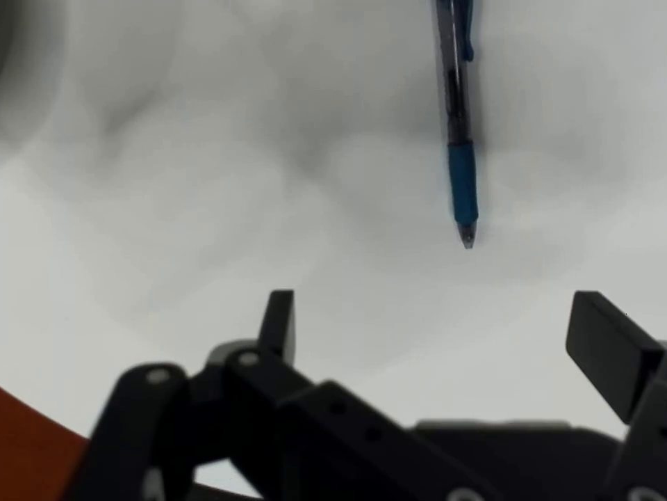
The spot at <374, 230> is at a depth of 10.1 in.
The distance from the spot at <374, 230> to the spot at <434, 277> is 1.6 in.
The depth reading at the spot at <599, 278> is 10.2 in.
